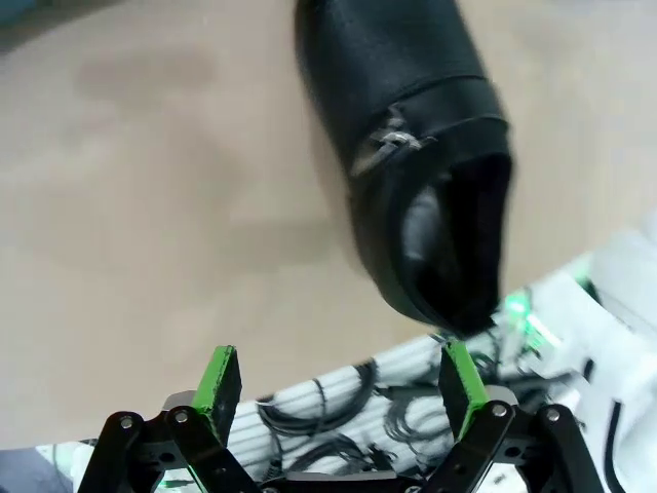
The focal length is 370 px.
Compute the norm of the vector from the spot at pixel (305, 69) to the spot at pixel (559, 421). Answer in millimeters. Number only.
207
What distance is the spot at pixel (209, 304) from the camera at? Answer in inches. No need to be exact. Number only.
10
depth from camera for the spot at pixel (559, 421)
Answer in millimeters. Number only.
82
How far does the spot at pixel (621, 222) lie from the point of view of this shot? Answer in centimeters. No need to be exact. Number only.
38
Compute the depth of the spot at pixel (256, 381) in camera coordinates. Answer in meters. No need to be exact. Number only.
0.29
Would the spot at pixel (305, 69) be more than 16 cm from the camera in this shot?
yes
